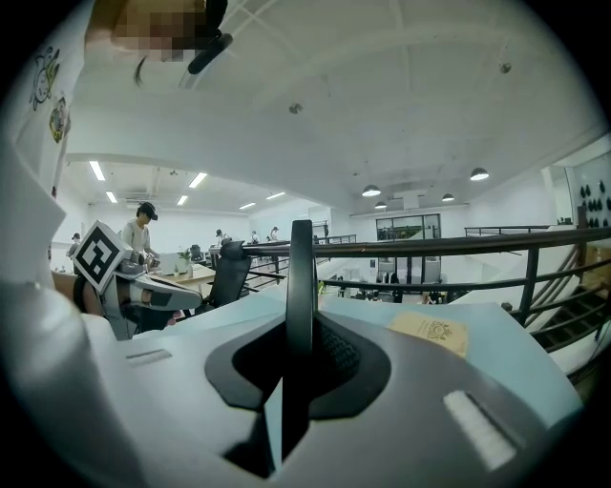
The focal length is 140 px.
(1) How far off is point [427, 181] from whoever took this picture?
Solution: Approximately 13.2ft.
(2) Find the depth of point [254, 181].
Solution: Around 7.6ft.
(3) Checking: how far is point [427, 181] from point [355, 175]?
Solution: Around 9.2ft, point to point.
